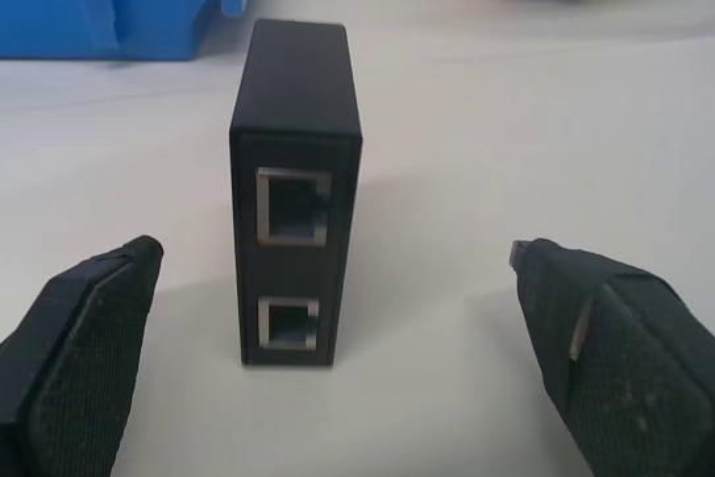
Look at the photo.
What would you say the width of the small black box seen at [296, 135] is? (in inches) around 0.8 inches
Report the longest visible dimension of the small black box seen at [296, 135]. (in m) around 0.072 meters
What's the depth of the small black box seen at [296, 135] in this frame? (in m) around 0.076 meters
